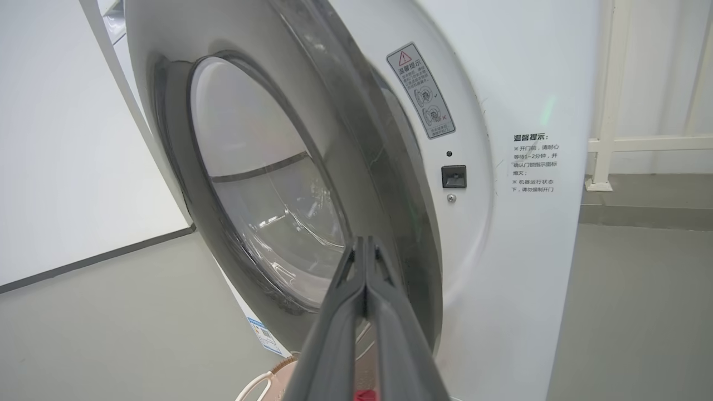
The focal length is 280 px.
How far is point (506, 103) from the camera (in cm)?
19.6
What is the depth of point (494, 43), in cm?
18.4
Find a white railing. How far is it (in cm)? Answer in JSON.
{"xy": [607, 143], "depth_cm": 88.0}
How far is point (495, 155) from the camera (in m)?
0.220
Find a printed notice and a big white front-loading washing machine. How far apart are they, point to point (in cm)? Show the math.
Printed notice: at (407, 63), depth ~ 23.3 cm
Big white front-loading washing machine: at (454, 117), depth ~ 23.3 cm
Difference across the image ~ 6.1 cm
Depth difference = 23.3 - 23.3 = 0.0 cm
Distance = sqrt(difference across the image**2 + depth difference**2) = sqrt(6.1**2 + 0.0**2) = 6.1 cm
